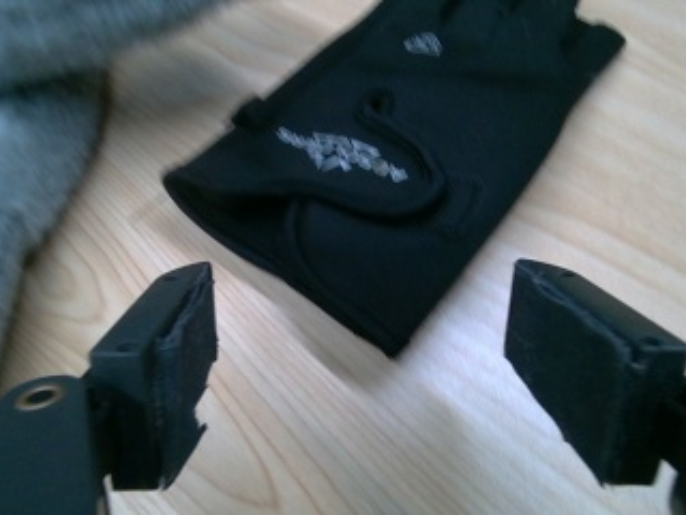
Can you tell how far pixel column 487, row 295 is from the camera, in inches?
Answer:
5.7 inches.
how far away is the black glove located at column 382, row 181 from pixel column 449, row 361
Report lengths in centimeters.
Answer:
5.5 centimeters.
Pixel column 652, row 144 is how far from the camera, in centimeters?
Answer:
17.6 centimeters.
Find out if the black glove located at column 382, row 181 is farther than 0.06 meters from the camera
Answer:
Yes.
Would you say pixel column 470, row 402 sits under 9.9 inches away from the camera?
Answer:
Yes.
